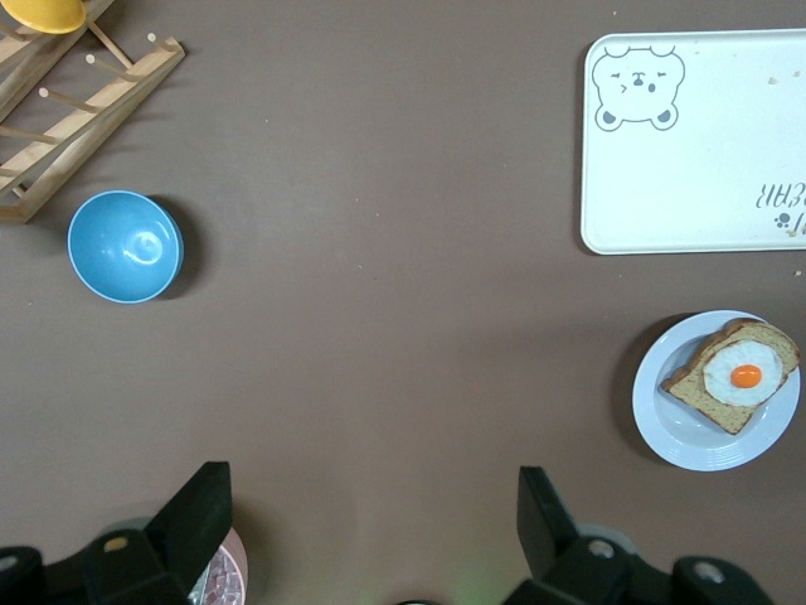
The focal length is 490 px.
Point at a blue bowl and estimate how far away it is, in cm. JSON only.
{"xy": [124, 240], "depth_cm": 61.5}
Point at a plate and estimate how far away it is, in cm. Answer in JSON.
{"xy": [695, 116], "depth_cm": 61.1}
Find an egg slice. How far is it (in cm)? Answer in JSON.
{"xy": [746, 372], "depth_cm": 58.6}
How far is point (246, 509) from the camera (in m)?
0.691
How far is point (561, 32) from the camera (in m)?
0.596
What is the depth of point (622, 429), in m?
0.677
